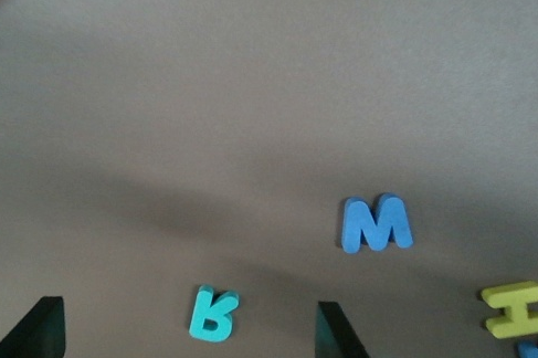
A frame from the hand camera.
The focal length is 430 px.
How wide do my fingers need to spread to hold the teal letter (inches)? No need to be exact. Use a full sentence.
The teal letter is approximately 1 in in width.
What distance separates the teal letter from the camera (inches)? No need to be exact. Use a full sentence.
In this image, the depth of the teal letter is roughly 10 in.
